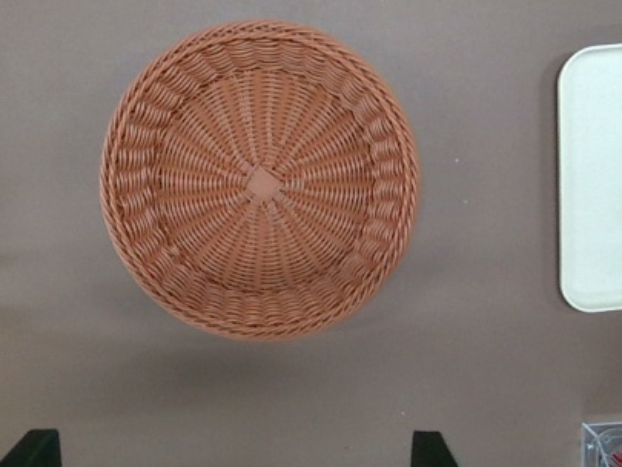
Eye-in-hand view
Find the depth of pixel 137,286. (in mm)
613 mm.
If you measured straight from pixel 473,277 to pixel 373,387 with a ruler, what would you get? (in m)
0.158 m.
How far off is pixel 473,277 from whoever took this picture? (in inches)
24.6 in.
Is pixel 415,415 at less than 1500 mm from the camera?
Yes.
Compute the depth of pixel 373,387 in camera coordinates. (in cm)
64.0 cm.
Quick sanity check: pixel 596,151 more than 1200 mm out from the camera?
No.
